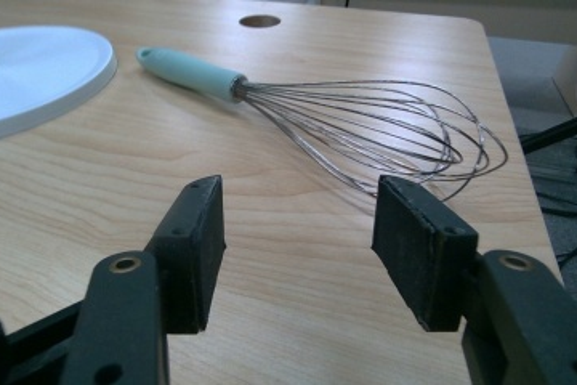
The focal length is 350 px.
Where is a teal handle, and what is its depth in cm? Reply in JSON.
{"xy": [170, 64], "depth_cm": 26.8}
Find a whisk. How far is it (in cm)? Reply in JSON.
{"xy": [359, 124], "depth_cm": 23.1}
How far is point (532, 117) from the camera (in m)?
1.441
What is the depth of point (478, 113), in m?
0.240
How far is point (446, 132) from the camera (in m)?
0.225
